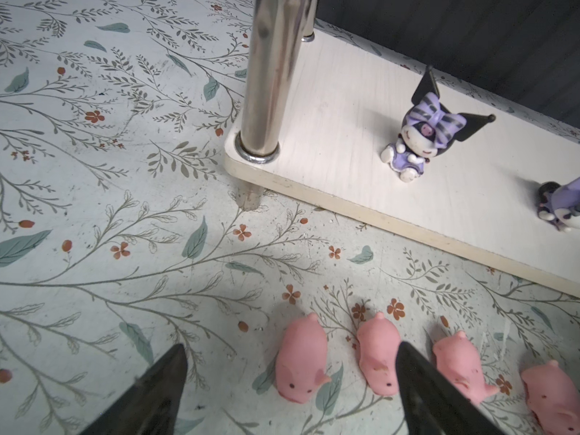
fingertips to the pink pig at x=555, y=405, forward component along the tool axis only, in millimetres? 42 mm
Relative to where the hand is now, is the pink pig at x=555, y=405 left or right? right
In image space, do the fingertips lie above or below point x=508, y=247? below
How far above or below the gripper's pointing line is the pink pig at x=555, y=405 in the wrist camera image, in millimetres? down 114 mm
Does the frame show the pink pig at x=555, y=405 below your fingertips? yes
